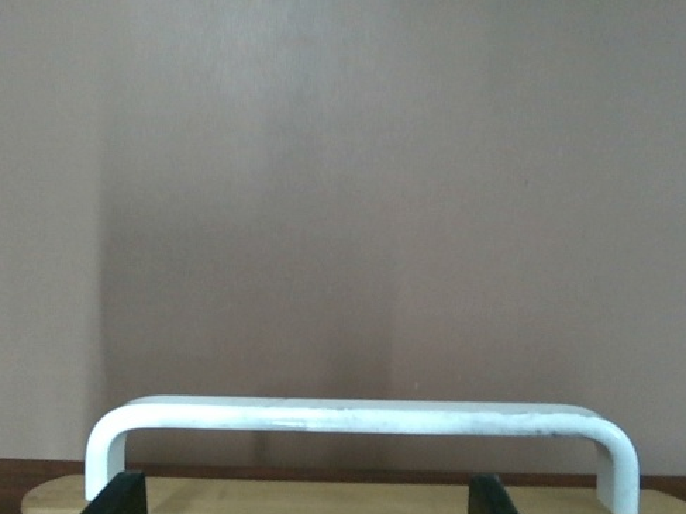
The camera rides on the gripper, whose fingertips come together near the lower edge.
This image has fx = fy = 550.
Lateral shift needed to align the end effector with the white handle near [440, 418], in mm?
With respect to the gripper tips, the lateral displacement of the white handle near [440, 418] is 40mm right.
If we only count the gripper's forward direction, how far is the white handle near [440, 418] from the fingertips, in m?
Along the gripper's pointing direction, the white handle near [440, 418] lies ahead of the fingertips by 0.005m.
